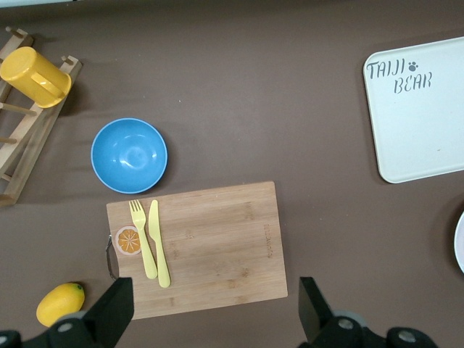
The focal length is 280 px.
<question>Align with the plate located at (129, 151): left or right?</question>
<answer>Left</answer>
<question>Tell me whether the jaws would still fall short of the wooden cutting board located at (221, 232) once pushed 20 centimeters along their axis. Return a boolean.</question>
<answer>True</answer>
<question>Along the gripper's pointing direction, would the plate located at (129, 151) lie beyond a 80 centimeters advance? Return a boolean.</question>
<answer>False</answer>
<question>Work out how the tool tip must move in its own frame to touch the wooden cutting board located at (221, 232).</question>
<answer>1.6 centimeters to the left, then 8.0 centimeters down, then 38.2 centimeters forward</answer>
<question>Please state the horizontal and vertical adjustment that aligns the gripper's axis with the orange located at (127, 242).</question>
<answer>19.6 centimeters to the left, then 9.7 centimeters down</answer>
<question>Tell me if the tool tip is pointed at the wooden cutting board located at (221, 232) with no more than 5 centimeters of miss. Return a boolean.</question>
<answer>False</answer>
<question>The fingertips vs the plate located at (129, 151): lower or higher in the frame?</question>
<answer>Lower</answer>
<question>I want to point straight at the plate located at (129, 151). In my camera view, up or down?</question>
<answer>Up</answer>
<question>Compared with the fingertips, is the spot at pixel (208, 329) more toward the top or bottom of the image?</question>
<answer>Bottom</answer>
